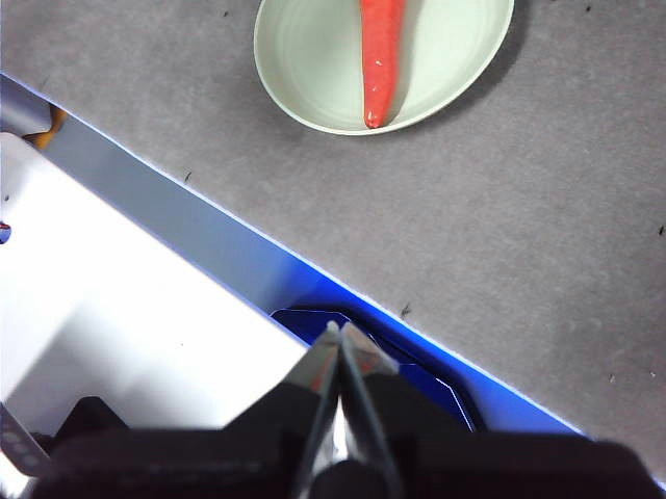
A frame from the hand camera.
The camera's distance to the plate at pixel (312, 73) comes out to 0.39 metres.
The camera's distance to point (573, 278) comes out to 0.29 metres.
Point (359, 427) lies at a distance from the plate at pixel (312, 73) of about 0.34 metres.
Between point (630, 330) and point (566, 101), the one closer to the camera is point (630, 330).
